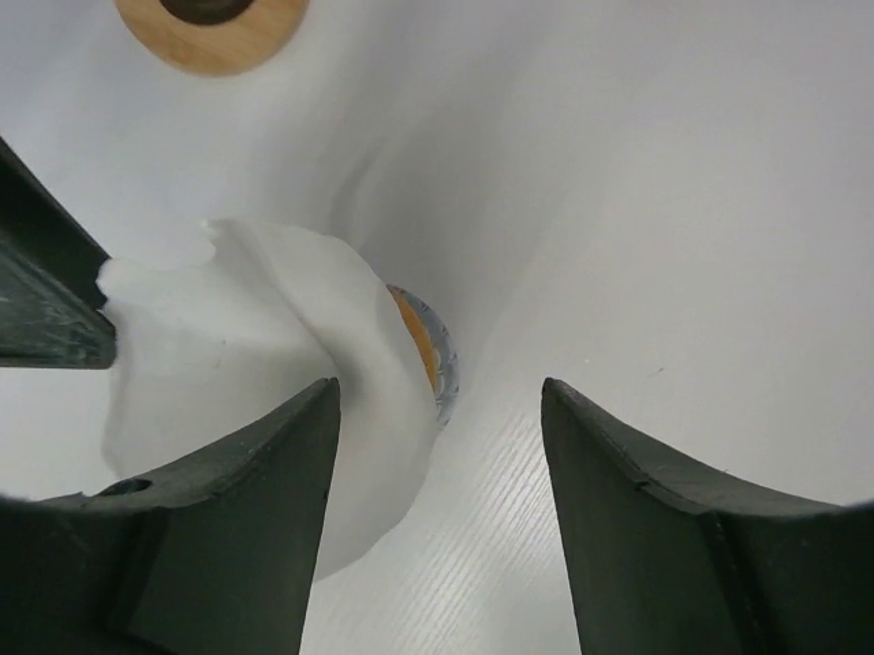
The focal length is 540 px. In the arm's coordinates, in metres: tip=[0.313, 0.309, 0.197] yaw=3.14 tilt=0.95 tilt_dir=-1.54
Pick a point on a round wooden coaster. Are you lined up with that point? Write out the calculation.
Round wooden coaster: pixel (205, 37)
Going straight down, the gripper lands at: (455, 376)
Gap right in the image: about -0.149 m
Gap up in the image: about 0.206 m
Image right, in the arm's axes = (cos(yaw), sin(yaw)) = (cos(3.14), sin(3.14)) = (-1.000, 0.002)
Image up, in the arm's axes = (-sin(yaw), cos(yaw)) = (-0.002, -1.000)
Move = gap right * image right + gap up * image up = -0.149 * (-1.000, 0.002) + 0.206 * (-0.002, -1.000) = (0.149, -0.206) m
Target = tip + move = (0.313, 0.309) + (0.149, -0.206) = (0.462, 0.103) m
Distance to move = sqrt(0.149^2 + (-0.206)^2) = 0.254 m
Lined up (within 0.02 m)? 0.254 >= 0.02, so no
